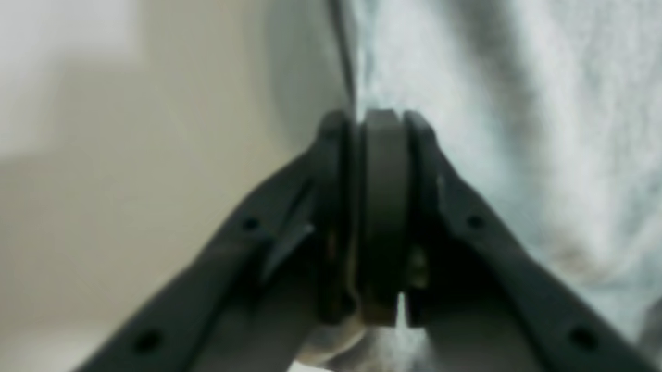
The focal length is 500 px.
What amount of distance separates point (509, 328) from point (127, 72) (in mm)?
109

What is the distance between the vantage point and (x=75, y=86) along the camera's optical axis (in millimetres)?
128

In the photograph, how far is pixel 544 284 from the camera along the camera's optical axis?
0.232 ft

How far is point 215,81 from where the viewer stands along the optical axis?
0.136 meters

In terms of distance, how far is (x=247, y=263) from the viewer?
0.077 m

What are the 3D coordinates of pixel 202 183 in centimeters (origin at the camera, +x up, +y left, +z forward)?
(0.1, 3.5, 14.1)

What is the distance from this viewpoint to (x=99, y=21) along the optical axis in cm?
12.6

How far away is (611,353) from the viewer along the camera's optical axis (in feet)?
0.194

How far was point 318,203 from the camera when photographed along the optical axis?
0.092 meters

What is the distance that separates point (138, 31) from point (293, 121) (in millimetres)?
45

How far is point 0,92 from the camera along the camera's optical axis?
12.5 cm

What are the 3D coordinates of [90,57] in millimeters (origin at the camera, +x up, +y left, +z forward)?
(31, 58, 127)

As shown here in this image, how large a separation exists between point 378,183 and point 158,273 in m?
0.080

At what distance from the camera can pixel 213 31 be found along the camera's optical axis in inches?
5.23

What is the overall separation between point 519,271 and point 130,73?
0.105m

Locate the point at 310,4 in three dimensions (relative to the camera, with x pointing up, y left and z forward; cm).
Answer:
(5.0, 0.5, 13.9)

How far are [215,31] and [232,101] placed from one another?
0.018 meters
